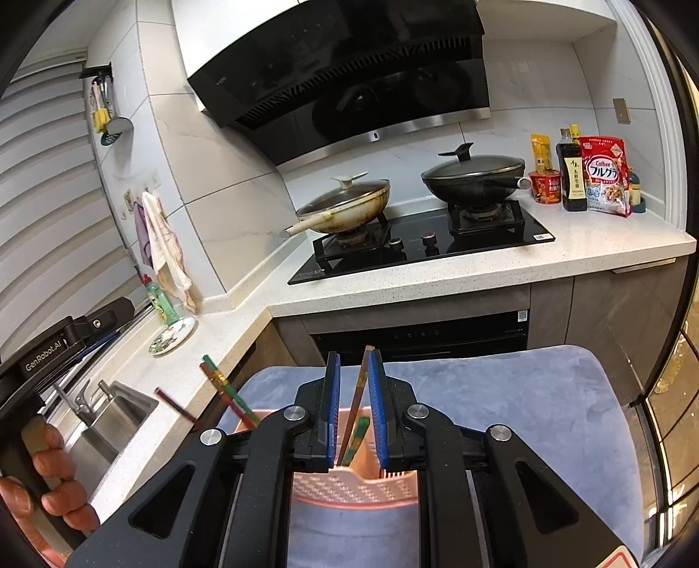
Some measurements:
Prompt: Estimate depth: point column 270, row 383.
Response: 52.1 cm.

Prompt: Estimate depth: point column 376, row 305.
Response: 64.0 cm.

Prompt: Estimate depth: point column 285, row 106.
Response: 75.8 cm.

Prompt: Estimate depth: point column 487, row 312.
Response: 57.2 cm.

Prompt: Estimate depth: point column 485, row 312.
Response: 57.3 cm.

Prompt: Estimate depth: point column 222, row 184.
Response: 78.0 cm.

